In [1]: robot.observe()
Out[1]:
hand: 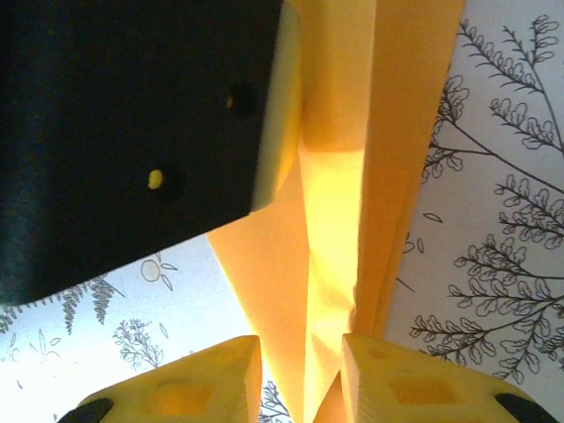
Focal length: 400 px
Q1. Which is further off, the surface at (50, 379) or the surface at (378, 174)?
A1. the surface at (50, 379)

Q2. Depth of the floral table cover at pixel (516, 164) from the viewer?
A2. 9.2 cm

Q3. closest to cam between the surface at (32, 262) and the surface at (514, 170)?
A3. the surface at (32, 262)

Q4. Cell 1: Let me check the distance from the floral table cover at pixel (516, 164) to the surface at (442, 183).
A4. 1.7 cm

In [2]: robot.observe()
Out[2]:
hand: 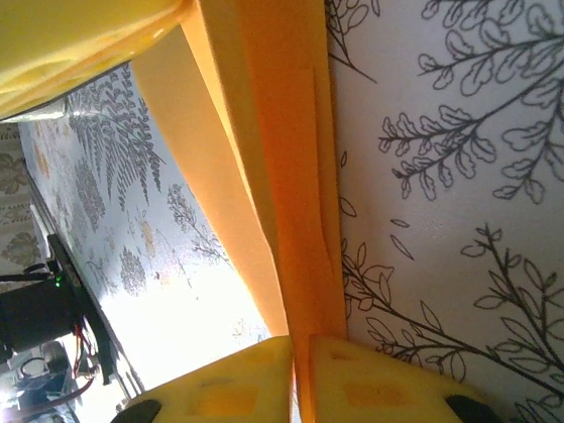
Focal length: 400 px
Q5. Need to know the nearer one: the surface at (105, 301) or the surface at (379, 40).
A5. the surface at (379, 40)

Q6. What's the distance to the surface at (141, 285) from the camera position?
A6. 22.2 cm

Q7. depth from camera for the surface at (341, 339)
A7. 8.8 cm

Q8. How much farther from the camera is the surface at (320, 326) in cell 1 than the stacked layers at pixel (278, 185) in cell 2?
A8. 2.9 cm

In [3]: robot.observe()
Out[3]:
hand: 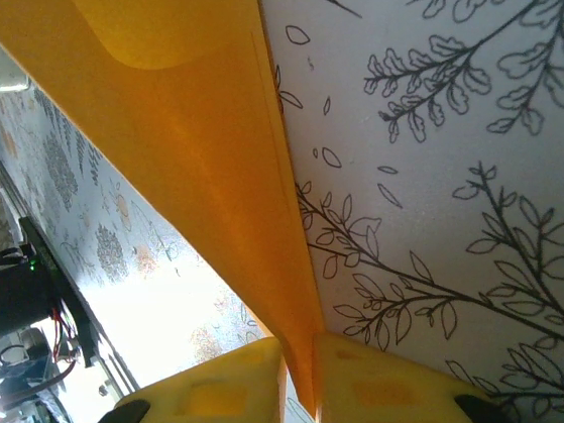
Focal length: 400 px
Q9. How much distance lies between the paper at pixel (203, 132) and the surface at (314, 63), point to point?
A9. 3.0 cm

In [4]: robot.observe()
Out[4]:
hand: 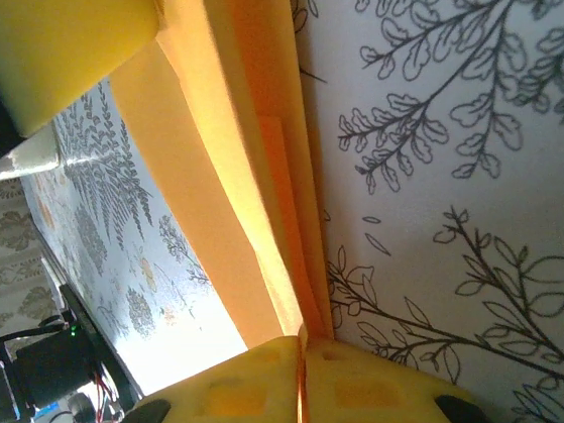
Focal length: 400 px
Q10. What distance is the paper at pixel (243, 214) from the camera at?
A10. 9.2 cm

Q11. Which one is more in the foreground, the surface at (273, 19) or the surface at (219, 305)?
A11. the surface at (273, 19)

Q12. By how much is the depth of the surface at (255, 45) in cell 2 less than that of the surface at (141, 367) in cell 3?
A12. 17.5 cm

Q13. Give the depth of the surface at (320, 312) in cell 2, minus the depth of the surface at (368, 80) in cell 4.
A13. 2.6 cm

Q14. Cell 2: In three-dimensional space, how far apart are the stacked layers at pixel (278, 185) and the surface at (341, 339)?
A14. 3.8 cm

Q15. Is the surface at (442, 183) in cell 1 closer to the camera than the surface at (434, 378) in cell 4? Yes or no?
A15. no

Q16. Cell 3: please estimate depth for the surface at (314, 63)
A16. 7.1 cm

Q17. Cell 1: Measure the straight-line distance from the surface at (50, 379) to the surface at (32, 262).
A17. 15.2 cm

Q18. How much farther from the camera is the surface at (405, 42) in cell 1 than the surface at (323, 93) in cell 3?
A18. 2.6 cm

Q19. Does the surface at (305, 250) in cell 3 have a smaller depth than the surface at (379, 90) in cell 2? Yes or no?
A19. no

